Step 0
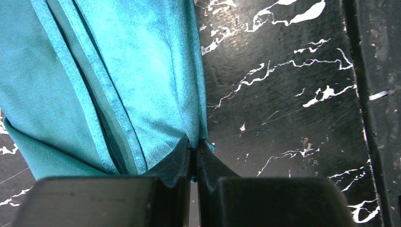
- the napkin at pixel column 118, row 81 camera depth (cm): 14.8
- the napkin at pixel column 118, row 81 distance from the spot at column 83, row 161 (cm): 6.7
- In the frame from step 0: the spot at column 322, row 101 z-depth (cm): 16.6
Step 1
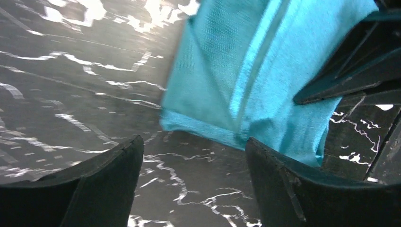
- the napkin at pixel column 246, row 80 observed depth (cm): 17.8
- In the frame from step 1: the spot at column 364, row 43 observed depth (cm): 14.7
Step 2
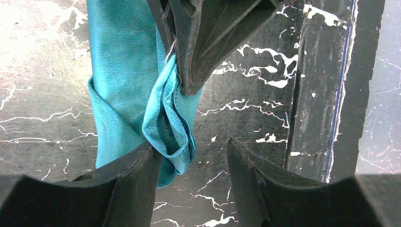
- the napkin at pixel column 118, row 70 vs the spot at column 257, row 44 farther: spot at column 257, row 44
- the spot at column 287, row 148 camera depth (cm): 24.9
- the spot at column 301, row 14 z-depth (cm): 22.7
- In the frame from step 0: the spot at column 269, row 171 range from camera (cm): 18.2
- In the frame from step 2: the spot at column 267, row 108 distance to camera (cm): 23.0
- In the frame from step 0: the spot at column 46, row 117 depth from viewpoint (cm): 14.7
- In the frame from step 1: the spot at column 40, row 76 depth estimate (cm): 16.2
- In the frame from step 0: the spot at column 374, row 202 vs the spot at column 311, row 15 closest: spot at column 311, row 15
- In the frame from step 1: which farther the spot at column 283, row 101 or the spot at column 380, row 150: spot at column 380, row 150
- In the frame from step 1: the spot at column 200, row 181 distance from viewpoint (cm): 20.7
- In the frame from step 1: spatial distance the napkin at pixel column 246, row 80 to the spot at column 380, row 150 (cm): 18.9
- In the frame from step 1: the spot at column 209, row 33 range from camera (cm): 15.9
